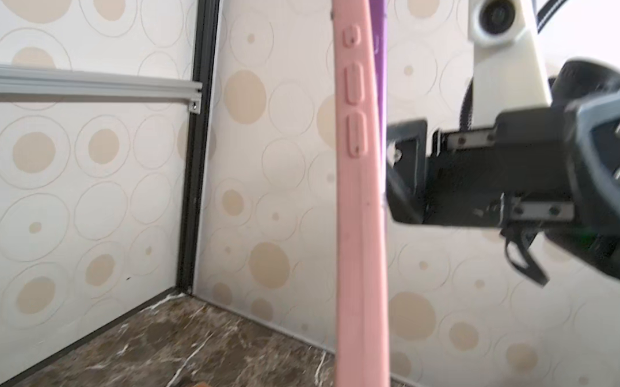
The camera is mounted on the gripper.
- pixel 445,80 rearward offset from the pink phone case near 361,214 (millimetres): 596
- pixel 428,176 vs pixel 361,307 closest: pixel 361,307
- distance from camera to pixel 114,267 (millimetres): 811
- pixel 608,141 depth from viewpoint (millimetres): 174
